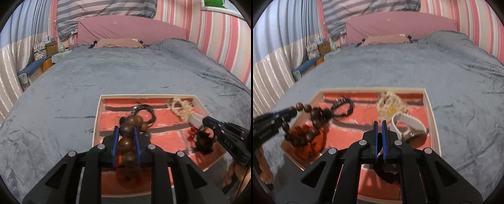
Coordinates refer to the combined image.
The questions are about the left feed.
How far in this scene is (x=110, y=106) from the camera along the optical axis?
0.910 ft

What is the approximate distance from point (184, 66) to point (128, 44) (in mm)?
876

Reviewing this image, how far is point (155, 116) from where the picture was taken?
0.250 m

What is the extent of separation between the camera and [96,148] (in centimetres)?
7.2

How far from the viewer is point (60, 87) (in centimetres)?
34.6

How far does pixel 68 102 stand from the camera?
278 millimetres

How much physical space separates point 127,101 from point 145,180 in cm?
20.9

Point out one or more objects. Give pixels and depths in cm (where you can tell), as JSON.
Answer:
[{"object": "grey bedspread", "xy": [110, 75], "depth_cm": 43.4}, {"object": "brown wooden bead bracelet", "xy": [127, 142]}, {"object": "black scrunchie", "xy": [204, 141], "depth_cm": 17.2}, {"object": "tray", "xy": [96, 119], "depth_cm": 19.9}]

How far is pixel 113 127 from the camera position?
22.4 centimetres

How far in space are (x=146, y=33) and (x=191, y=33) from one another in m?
0.924

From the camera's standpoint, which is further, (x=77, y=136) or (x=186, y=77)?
(x=186, y=77)

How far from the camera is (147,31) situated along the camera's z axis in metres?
1.267

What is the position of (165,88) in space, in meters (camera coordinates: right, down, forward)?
(0.163, -0.061, 0.376)

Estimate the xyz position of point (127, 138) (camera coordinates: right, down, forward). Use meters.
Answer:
(0.002, 0.043, 0.113)

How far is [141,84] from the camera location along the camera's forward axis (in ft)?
1.252

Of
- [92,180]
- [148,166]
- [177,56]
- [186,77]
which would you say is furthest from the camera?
[177,56]

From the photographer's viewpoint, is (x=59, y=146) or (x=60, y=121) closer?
(x=59, y=146)
